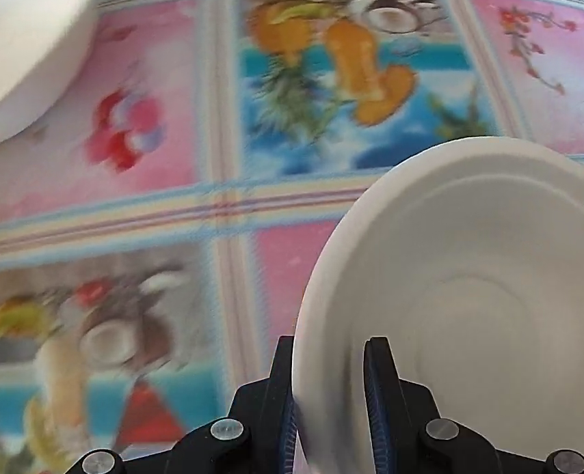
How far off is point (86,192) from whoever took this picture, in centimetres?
17.5 centimetres
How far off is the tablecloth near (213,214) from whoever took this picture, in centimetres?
17.2 centimetres
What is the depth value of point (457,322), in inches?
5.7 inches
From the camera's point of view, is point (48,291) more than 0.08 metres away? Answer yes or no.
Yes
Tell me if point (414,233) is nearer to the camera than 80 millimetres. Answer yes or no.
No
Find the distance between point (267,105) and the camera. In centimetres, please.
18.9 centimetres
